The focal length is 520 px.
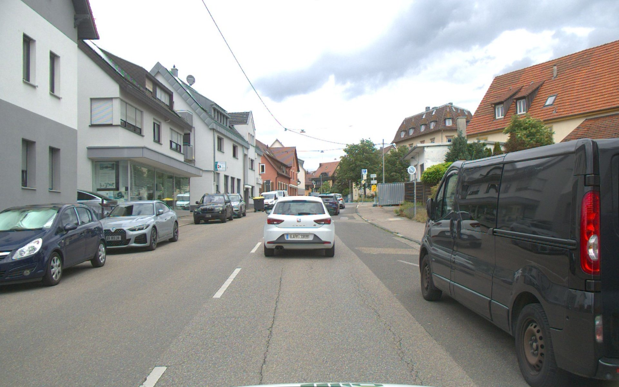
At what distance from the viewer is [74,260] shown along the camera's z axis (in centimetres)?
1045

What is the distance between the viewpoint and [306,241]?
11.8 metres

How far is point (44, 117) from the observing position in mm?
17711

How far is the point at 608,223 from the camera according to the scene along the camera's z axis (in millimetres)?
3575

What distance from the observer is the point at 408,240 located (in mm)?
17686

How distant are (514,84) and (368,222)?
29892 millimetres

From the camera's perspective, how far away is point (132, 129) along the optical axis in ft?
98.4

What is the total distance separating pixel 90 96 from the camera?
90.0 feet

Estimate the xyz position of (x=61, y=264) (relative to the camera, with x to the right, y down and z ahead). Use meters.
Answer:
(-4.73, 1.31, 9.70)

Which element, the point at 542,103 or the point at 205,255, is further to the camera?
the point at 542,103

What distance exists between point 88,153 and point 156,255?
50.4 feet

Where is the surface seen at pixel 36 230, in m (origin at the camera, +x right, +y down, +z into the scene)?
(-5.19, 0.71, 9.70)

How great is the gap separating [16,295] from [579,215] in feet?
28.4

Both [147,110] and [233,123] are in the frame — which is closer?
[147,110]

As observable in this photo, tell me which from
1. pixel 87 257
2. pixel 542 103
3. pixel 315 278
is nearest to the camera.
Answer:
pixel 315 278

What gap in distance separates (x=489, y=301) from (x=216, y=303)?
12.3 feet

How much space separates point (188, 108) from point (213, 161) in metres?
5.03

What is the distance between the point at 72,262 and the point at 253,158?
5203cm

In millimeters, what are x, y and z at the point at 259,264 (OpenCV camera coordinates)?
(-1180, 1524, 11188)

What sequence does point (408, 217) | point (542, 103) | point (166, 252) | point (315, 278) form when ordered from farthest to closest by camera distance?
point (542, 103) > point (408, 217) > point (166, 252) > point (315, 278)

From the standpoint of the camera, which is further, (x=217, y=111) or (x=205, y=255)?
(x=217, y=111)

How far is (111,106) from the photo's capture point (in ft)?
90.3

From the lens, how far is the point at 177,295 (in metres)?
8.01
